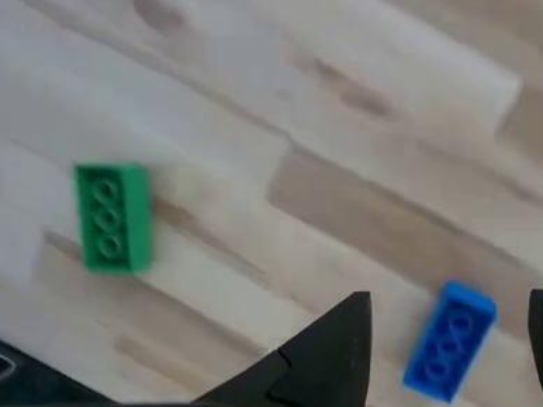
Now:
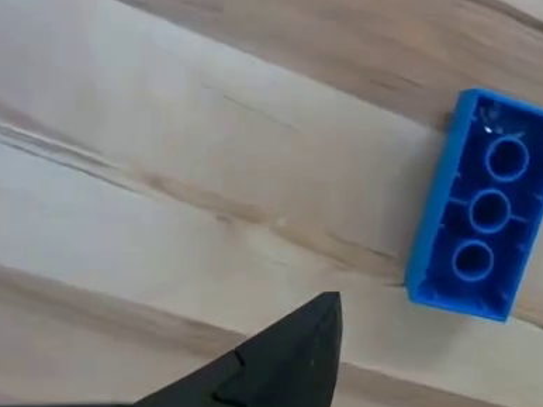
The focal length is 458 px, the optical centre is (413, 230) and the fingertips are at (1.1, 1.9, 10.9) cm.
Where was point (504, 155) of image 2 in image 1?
[460, 322]
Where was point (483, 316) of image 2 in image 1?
[437, 399]
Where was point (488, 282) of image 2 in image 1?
[444, 381]
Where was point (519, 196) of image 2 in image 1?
[465, 343]
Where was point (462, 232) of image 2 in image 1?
[433, 355]
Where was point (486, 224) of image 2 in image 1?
[446, 353]
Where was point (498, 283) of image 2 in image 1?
[449, 382]
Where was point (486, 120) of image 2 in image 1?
[453, 305]
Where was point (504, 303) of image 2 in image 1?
[450, 394]
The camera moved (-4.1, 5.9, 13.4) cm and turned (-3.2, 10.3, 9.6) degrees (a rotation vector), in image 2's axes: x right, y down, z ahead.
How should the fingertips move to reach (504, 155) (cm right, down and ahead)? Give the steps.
Same point in image 1: (460, 322)
Lens distortion: small
With the camera's turn undone = (460, 322) rotated by (3.2, -10.3, -9.6) degrees = (390, 293)
Parallax in y = 293 - 155 = 138 px
Pixels from centre = 293 - 230 = 63 px
Depth = (focal length · move down - pixels from centre · move ahead) / parallax = (458 · 5.9 - 63 · 13.4) / 138 = (2702.2 - 844.2) / 138 = 1858 / 138 = 13.5 cm
Right of the camera = (x - centre x) · depth / focal length = (504 - 413) · 13.5 / 458 = 2.7 cm
Down from the camera = (y - centre y) · depth / focal length = (155 - 230) · 13.5 / 458 = -2.2 cm
Offset = (right, down, depth) - fingertips = (2.7, -2.2, 13.5) - (1.1, 1.9, 10.9) = (1.6, -4.1, 2.6) cm
Between the fingers? no
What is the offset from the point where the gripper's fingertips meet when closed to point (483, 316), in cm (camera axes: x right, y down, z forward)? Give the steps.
Same point in image 1: (437, 399)
Lens distortion: small
With the camera's turn undone = (437, 399) rotated by (3.2, -10.3, -9.6) degrees = (380, 371)
Parallax in x = 380 - 483 = -103 px
Pixels from centre = 380 - 413 = -33 px
Depth = (focal length · move right - pixels from centre · move ahead) / parallax = (458 · (-4.1) - (-33) · 13.4) / (-103) = (-1877.8 - (-442.2)) / (-103) = -1435.6 / (-103) = 13.9 cm
Right of the camera = (x - centre x) · depth / focal length = (483 - 413) · 13.9 / 458 = 2.1 cm
Down from the camera = (y - centre y) · depth / focal length = (316 - 230) · 13.9 / 458 = 2.6 cm
Offset = (right, down, depth) - fingertips = (2.1, 2.6, 13.9) - (1.1, 1.9, 10.9) = (1.0, 0.7, 3.0) cm
Between the fingers? no
